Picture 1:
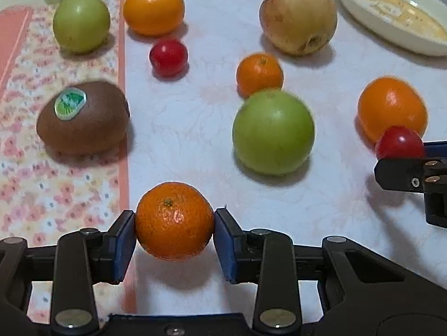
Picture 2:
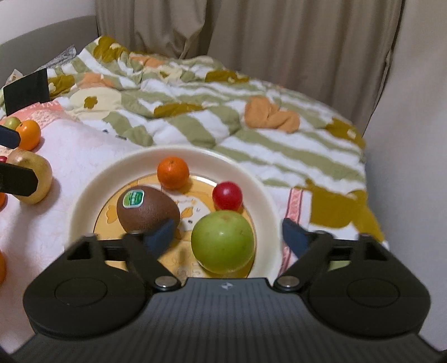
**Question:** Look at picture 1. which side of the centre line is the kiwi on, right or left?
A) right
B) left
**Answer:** B) left

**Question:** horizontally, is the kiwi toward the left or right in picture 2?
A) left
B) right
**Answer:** A) left

